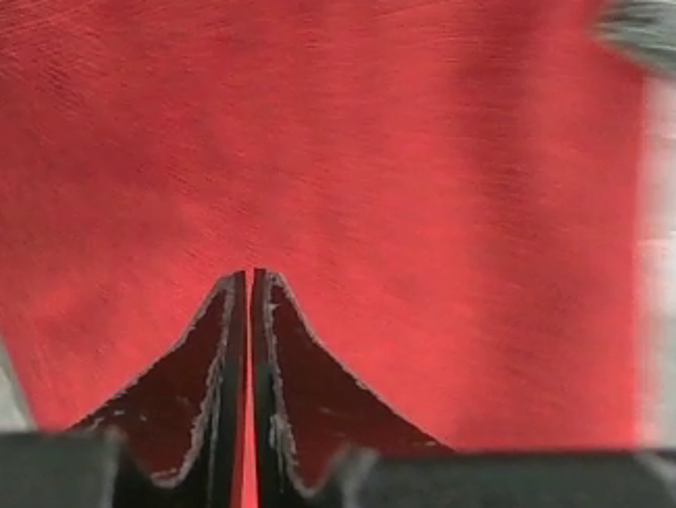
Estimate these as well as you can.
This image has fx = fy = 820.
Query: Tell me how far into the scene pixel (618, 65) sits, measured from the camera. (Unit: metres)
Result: 0.206 m
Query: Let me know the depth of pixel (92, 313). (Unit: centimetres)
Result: 17.5 cm
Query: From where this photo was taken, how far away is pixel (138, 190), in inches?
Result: 6.6 in
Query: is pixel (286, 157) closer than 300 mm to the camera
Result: yes
